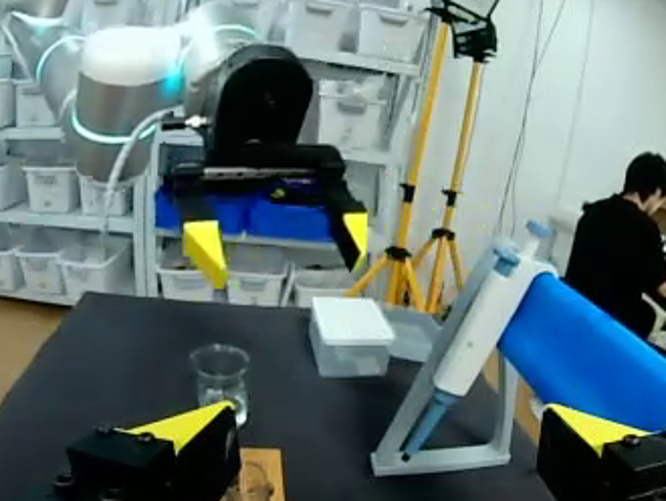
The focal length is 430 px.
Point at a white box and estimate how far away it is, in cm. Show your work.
Position in the image: (354, 338)
Edge pixels: (311, 337), (394, 337)
Apparent span = 394 - 311 = 83 px
True span ≈ 11.5 cm
Depth = focal length * true span / apparent span = 430 * 11.5 / 83 = 59.6 cm
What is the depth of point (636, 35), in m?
2.48
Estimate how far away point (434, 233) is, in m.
2.13
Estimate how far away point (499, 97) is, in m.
2.42
